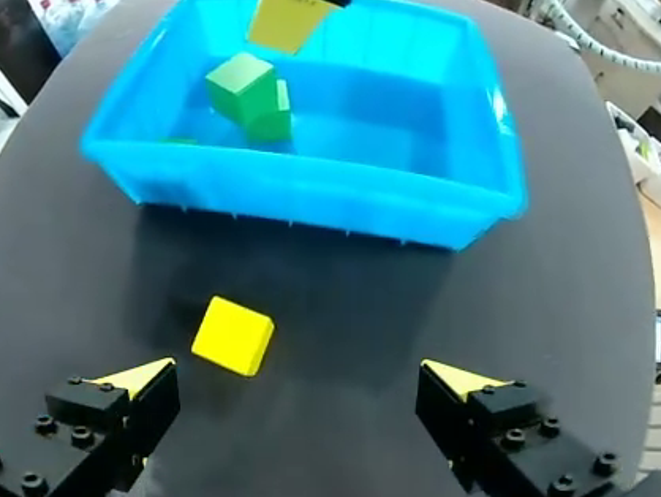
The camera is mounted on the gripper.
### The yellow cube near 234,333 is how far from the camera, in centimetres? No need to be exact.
approximately 15 cm

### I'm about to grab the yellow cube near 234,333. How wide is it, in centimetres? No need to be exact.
approximately 3 cm

